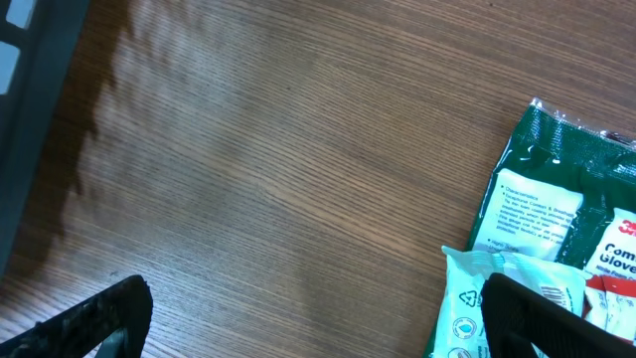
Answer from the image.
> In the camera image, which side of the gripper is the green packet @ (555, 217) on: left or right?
Right
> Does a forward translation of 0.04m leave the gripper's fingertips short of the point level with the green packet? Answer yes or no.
Yes
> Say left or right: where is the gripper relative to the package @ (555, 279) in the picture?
Left
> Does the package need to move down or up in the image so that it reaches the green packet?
Up
